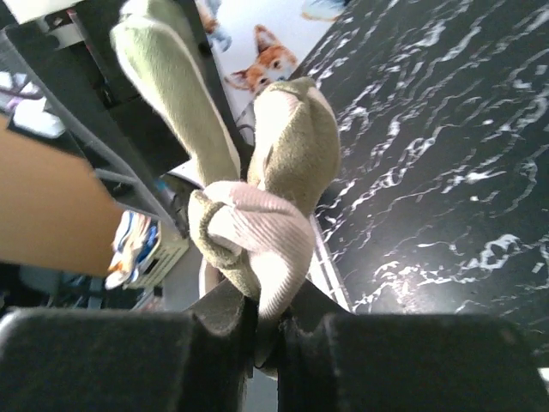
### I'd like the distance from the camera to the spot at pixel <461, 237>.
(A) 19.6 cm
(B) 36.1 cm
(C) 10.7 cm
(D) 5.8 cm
(B)

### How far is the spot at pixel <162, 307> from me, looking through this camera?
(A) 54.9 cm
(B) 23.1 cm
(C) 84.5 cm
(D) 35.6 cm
(C)

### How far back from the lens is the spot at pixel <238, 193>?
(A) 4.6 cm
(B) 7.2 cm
(B)

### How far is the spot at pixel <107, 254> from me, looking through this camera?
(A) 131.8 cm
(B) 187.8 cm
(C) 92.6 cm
(A)

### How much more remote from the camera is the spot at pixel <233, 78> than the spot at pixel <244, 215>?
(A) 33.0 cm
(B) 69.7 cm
(B)

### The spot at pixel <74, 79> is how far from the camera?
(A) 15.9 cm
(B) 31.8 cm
(A)

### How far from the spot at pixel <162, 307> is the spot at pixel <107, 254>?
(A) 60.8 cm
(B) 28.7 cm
(A)

